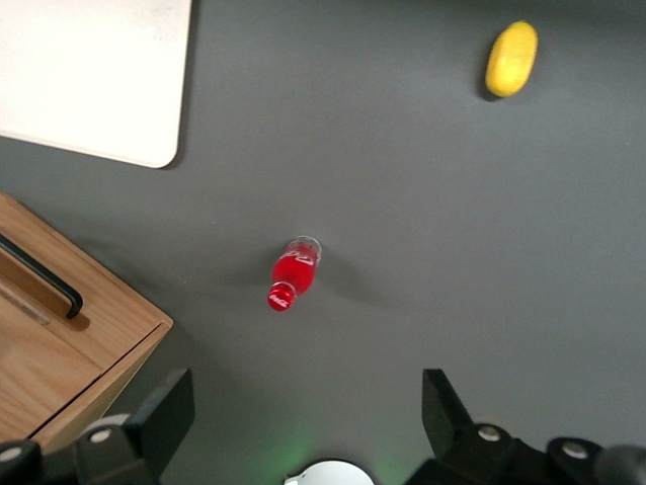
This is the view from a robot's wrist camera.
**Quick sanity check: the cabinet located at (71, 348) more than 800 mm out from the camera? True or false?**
false

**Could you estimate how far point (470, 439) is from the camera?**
roughly 94 mm

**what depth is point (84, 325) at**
roughly 520 mm

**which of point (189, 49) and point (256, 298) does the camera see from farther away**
point (256, 298)

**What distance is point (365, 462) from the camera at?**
roughly 700 mm

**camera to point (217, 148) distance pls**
roughly 576 mm

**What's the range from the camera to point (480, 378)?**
roughly 640 mm

